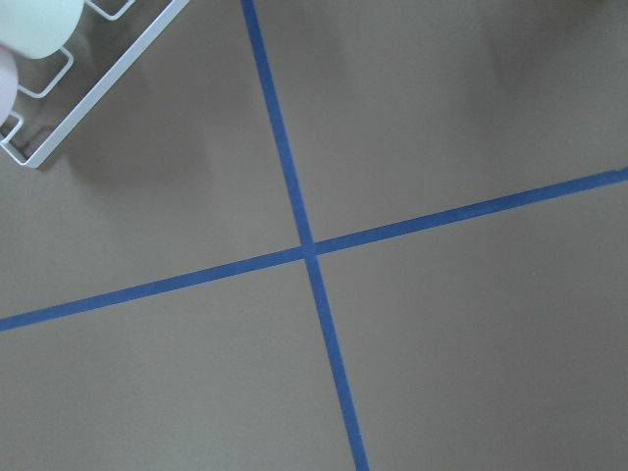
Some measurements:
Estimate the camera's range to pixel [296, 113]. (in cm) Approximately 35.4 cm.
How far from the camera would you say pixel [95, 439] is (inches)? Approximately 14.4 in.
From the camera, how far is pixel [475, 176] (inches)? That's 13.4 in.
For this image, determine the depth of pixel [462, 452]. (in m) Somewhere near 0.336 m.
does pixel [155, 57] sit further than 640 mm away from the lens nope
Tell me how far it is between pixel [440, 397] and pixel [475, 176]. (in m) 0.167 m or so.
